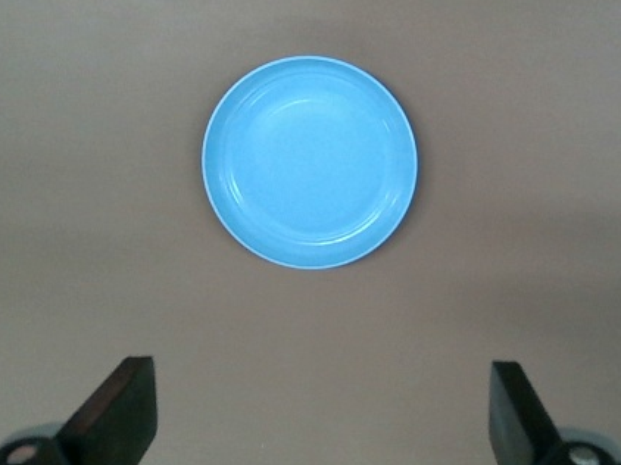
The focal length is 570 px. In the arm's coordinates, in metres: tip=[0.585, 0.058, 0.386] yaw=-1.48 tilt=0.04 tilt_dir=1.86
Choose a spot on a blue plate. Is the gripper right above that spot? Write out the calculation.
Blue plate: pixel (308, 150)
Spot straight below the gripper: (367, 180)
Offset right in the picture ≈ -0.056 m
Offset up in the picture ≈ 0.029 m
Picture right, in the arm's axes = (cos(yaw), sin(yaw)) = (cos(-1.48), sin(-1.48)) = (0.091, -0.996)
Picture up, in the arm's axes = (-sin(yaw), cos(yaw)) = (0.996, 0.091)
Move = offset right × picture right + offset up × picture up = -0.056 × (0.091, -0.996) + 0.029 × (0.996, 0.091) = (0.024, 0.058) m
Goal = tip + move = (0.585, 0.058) + (0.024, 0.058) = (0.609, 0.116) m
Distance to move = √(0.024² + 0.058²) = 0.063 m
Lined up (within 0.02 m)? 0.063 ≥ 0.02, so no
